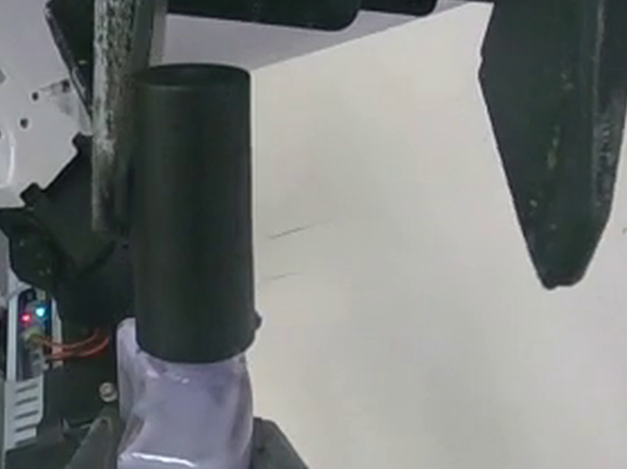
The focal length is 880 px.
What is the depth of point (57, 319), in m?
0.66
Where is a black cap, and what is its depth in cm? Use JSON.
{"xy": [190, 125], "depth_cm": 10.0}
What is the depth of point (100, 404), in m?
0.60
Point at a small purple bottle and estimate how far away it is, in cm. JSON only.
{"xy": [186, 395], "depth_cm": 11.0}
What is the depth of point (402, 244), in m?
0.62
